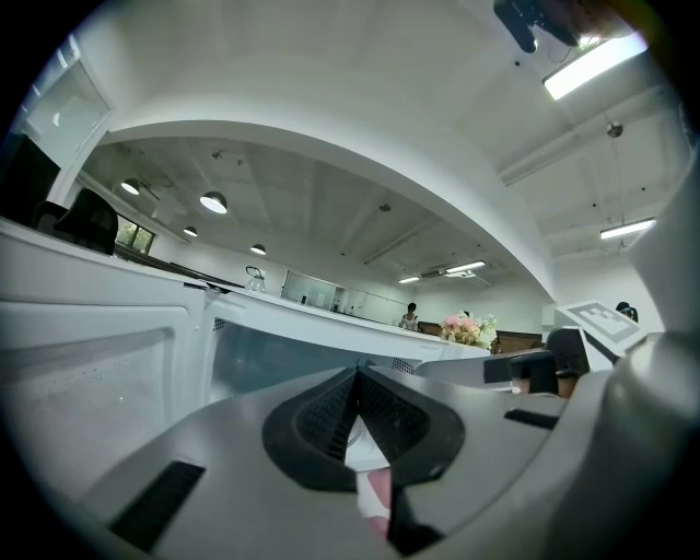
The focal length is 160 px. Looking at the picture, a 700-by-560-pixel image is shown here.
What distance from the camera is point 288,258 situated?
4.253 meters

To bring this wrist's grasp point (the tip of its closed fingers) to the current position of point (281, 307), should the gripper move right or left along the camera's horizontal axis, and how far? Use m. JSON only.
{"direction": "left", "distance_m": 0.083}

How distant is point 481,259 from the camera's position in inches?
125.29

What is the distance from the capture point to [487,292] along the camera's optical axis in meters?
3.782

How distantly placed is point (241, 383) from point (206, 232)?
5358mm

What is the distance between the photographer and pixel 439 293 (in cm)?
474.5

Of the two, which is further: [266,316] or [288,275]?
[288,275]

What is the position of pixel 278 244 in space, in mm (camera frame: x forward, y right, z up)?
(4210, -2002, 1008)

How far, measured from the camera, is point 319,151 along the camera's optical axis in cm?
107.6

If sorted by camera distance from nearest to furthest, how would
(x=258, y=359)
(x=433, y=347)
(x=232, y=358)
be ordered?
(x=433, y=347) < (x=232, y=358) < (x=258, y=359)

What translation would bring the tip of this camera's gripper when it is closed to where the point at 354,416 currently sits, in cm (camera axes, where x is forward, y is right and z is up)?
(-1.5, -0.6, -3.9)

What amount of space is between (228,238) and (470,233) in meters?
5.286

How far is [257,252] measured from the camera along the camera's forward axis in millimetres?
4128

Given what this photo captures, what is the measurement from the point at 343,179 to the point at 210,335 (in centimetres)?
271.6

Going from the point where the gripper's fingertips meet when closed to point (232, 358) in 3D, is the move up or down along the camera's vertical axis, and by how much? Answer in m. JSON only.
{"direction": "down", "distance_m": 0.113}

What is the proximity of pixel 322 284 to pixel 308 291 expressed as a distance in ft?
1.306

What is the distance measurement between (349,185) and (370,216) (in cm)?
75.6

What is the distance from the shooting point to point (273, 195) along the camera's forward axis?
2.887 m

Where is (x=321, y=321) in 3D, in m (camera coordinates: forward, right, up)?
(0.179, -0.035, -0.044)

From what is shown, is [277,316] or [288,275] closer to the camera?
[277,316]

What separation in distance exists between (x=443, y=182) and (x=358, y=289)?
11.779 feet

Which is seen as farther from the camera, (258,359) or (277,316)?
(258,359)

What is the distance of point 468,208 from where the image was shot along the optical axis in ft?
4.430

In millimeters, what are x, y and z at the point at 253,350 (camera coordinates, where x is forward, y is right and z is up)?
(355, -244, -171)

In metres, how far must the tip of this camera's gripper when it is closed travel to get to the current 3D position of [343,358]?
0.356

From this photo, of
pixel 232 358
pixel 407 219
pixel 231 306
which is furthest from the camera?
pixel 407 219

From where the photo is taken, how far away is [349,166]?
1.173 metres
